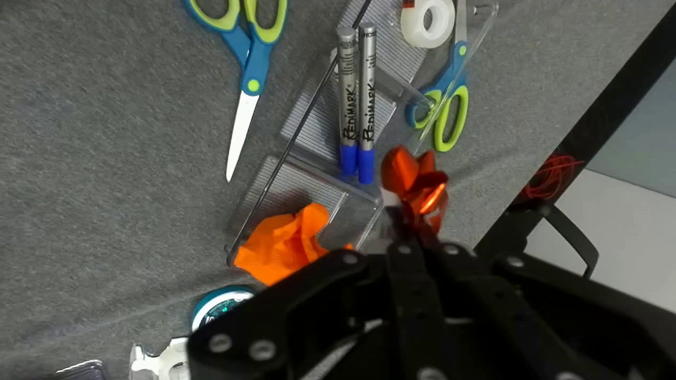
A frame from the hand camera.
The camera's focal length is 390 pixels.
The shiny red bow near 418,184 sits 15.9cm from the camera.
Looking through the camera, the surface at 157,211 is about 35.3cm away.
Between the surface at 411,57 and the surface at 50,275, the one lying at greater depth is the surface at 411,57.
The surface at 300,62 sits 36.2cm from the camera.
The depth at the surface at 245,125 is 35.7cm.
From the lens, the surface at 183,153 is about 34.4cm away.
From the lens, the surface at 585,75 is about 55.7cm away.
